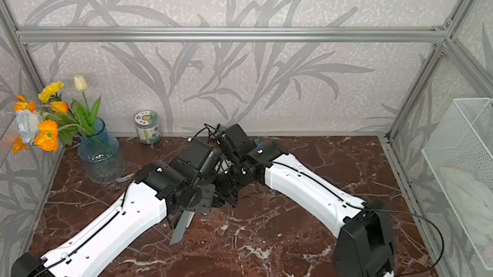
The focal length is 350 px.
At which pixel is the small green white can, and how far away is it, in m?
(149, 130), 1.169 m
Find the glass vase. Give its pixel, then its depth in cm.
(99, 153), 102.1 cm
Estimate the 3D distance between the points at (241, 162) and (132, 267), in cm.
45.9
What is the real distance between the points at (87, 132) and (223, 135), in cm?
44.3
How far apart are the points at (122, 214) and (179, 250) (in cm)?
48.8
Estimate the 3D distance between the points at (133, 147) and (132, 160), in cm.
6.6
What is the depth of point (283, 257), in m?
0.944
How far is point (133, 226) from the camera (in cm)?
50.3
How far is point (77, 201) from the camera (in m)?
1.058
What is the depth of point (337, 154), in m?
1.181
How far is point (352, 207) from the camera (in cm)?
55.5
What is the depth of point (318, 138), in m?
1.223
